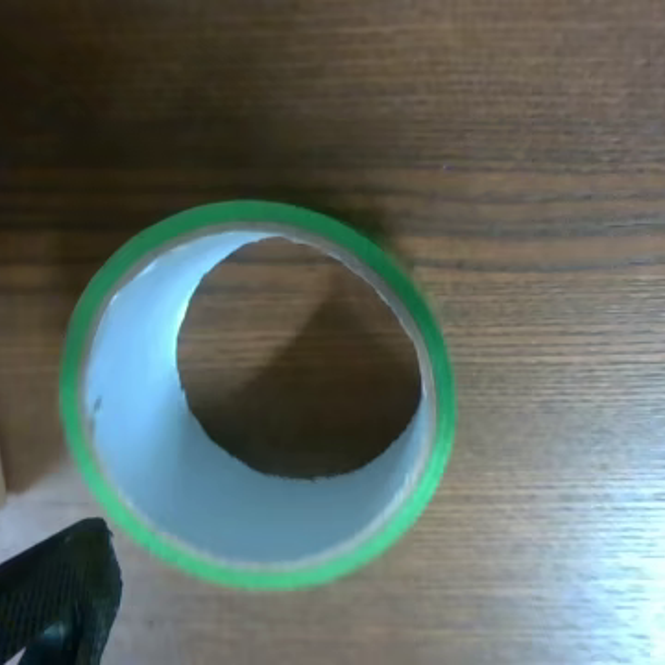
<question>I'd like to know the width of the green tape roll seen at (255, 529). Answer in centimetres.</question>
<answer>It's about 8.9 cm across.</answer>
